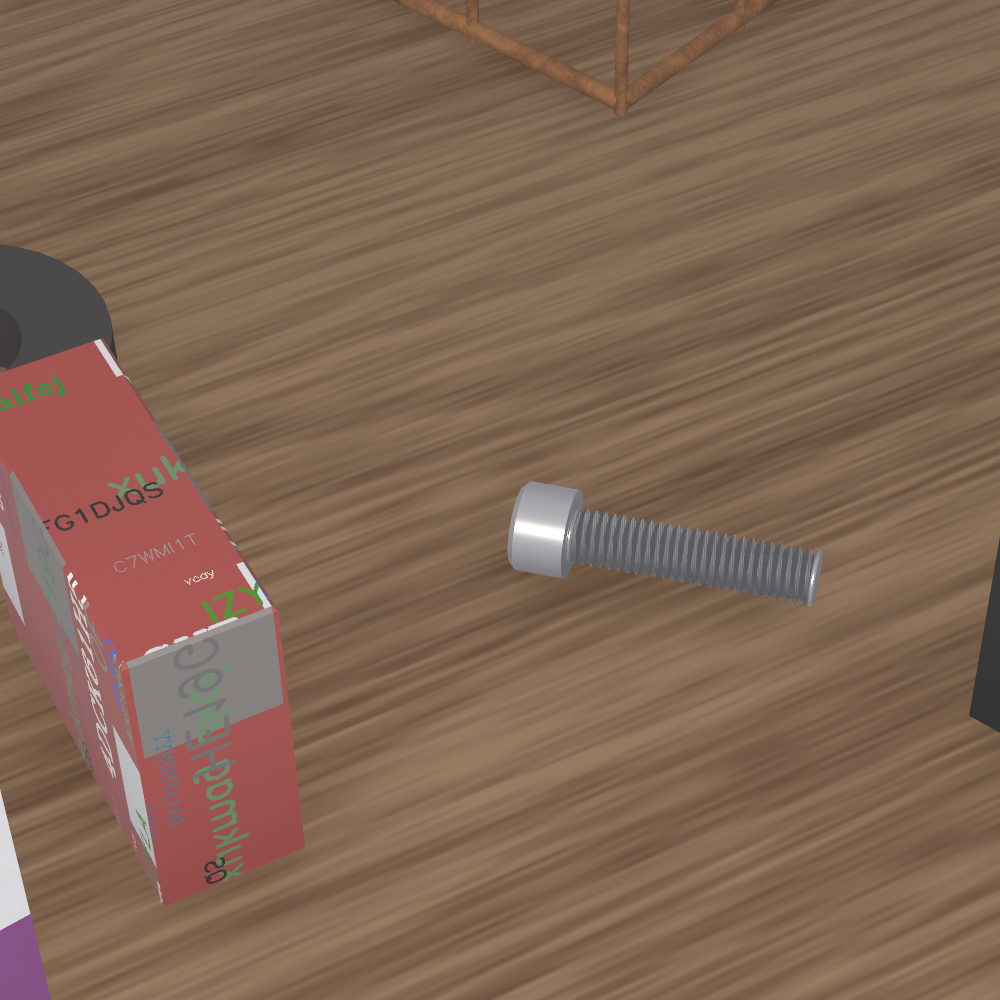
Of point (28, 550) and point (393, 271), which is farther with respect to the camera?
point (393, 271)

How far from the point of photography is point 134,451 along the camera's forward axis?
463 mm

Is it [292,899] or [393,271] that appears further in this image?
[393,271]

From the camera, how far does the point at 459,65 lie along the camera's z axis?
2.170 feet

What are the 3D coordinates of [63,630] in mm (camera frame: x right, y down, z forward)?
(-79, 24, 466)

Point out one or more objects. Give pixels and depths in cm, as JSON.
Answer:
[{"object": "bolt", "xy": [649, 548], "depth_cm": 51.9}]

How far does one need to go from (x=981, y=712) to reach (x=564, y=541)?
0.090 m

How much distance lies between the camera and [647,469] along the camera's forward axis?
55.4 centimetres

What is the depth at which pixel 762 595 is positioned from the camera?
526mm

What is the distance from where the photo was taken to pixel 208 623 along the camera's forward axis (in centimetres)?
43.2

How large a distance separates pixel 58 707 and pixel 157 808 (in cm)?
5.9

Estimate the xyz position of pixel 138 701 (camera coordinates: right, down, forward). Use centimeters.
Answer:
(-6.1, 3.4, 43.3)

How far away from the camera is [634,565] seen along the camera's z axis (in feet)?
1.705

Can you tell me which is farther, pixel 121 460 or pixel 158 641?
pixel 121 460

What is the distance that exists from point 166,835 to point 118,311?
6.79 inches

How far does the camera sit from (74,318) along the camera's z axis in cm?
56.3

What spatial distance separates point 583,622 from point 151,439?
10.5 centimetres

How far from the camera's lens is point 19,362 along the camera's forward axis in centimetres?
55.3
